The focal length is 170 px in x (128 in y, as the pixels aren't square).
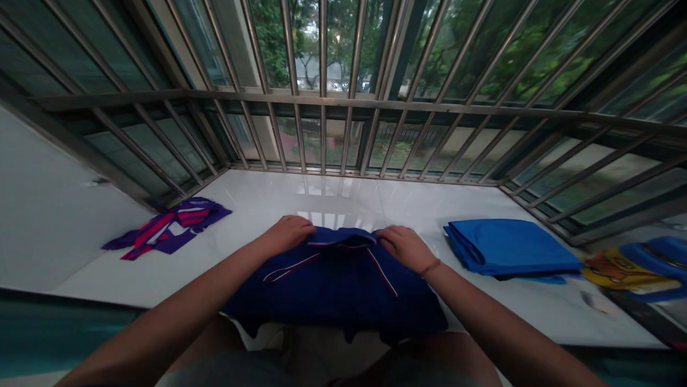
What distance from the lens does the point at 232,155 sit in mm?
869

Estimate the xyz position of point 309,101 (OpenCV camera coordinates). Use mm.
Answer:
(-120, -432, 570)

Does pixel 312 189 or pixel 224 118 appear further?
pixel 312 189

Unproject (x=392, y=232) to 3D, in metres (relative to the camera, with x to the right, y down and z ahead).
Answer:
(0.118, 0.127, 0.418)

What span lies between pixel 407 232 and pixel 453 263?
263 mm

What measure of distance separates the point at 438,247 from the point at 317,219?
0.870 meters

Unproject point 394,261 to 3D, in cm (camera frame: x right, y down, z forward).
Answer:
(13.2, 23.5, 45.1)

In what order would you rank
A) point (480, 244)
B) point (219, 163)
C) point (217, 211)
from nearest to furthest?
point (480, 244) < point (217, 211) < point (219, 163)

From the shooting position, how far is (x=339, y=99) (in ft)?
1.848

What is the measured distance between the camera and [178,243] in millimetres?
493

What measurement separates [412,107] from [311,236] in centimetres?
67.4

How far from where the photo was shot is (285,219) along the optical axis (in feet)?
1.495

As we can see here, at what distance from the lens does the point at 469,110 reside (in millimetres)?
578

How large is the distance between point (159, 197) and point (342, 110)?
0.824 metres

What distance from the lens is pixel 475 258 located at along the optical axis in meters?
0.471

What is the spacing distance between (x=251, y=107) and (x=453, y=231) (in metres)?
0.980

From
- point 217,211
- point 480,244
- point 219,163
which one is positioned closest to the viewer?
point 480,244

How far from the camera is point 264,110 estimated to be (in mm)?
688

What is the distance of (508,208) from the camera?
2.599ft

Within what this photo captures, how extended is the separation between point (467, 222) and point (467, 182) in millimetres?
485

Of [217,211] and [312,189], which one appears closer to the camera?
[217,211]

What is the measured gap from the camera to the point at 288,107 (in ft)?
2.162
